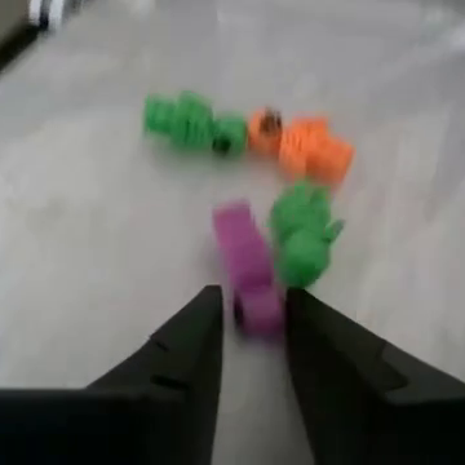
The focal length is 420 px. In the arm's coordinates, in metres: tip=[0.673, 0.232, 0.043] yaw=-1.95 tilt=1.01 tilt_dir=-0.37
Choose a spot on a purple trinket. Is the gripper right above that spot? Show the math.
Purple trinket: pixel (243, 258)
Spot straight below the gripper: (253, 305)
Gap right in the image ≈ -0.003 m
Gap up in the image ≈ 0.011 m
Image right, in the arm's axes = (cos(yaw), sin(yaw)) = (cos(-1.95), sin(-1.95)) = (-0.370, -0.929)
Image up, in the arm's axes = (-sin(yaw), cos(yaw)) = (0.929, -0.370)
Move = gap right × image right + gap up × image up = -0.003 × (-0.370, -0.929) + 0.011 × (0.929, -0.370) = (0.011, -0.001) m
Target = tip + move = (0.673, 0.232) + (0.011, -0.001) = (0.684, 0.231) m
Length of the move = √(0.011² + (-0.001)²) = 0.011 m
Lined up (within 0.02 m)? 0.011 < 0.02, so yes
